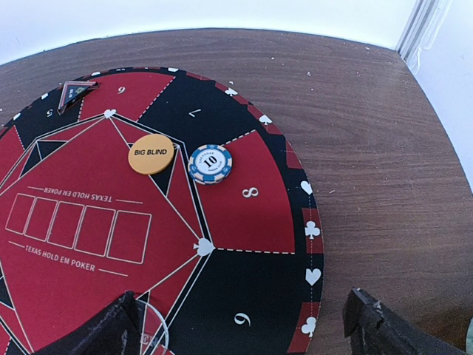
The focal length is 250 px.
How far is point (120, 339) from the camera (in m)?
0.075
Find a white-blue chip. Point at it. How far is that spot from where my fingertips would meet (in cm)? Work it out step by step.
Where the fingertips would meet: pixel (244, 309), depth: about 9.2 cm
White-blue chip: pixel (209, 166), depth: about 23.0 cm
Ahead = object depth - fingertip depth = 23.0 - 9.2 = 13.8 cm
Right of the fingertips: about -3.0 cm
Down from the fingertips: about -6.2 cm
Total distance = sqrt(ahead^2 + right^2 + down^2) = sqrt(13.8^2 + (-3.0)^2 + (-6.2)^2) = 15.4 cm
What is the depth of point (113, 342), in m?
0.070
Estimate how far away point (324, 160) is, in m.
0.253
